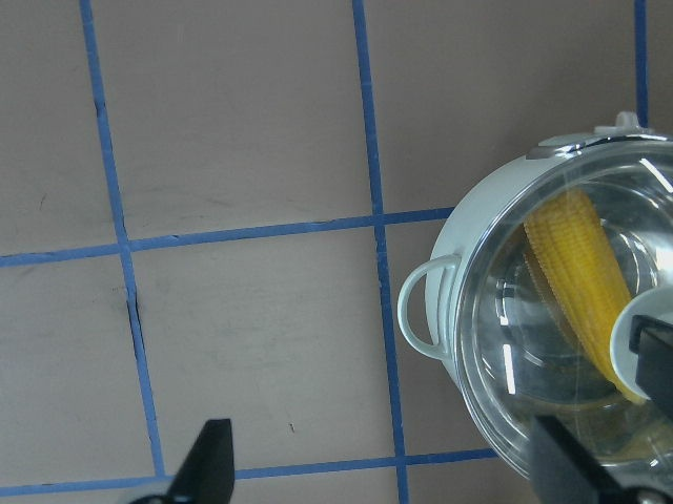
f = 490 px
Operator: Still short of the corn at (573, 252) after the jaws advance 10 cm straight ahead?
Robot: yes
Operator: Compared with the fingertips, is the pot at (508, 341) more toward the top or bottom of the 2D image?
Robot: top
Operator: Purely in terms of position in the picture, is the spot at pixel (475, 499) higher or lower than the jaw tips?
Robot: lower
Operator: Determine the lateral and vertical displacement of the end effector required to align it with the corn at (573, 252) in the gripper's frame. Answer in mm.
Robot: right: 158 mm, up: 38 mm
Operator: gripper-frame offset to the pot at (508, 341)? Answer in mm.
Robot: right: 131 mm, down: 44 mm, forward: 251 mm
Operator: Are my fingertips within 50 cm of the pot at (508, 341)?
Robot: yes
